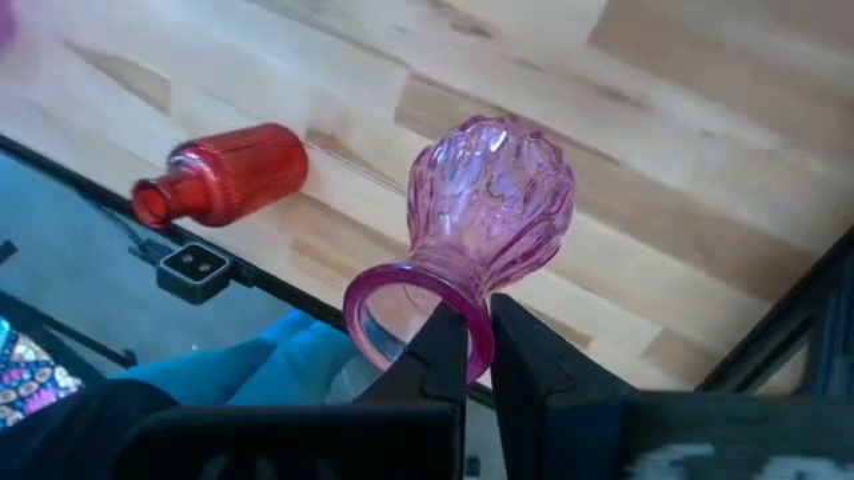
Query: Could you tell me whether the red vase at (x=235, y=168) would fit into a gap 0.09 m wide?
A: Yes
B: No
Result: A
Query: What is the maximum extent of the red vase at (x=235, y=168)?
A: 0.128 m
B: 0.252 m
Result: A
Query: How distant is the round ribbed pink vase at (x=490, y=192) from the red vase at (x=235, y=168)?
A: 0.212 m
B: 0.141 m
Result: A
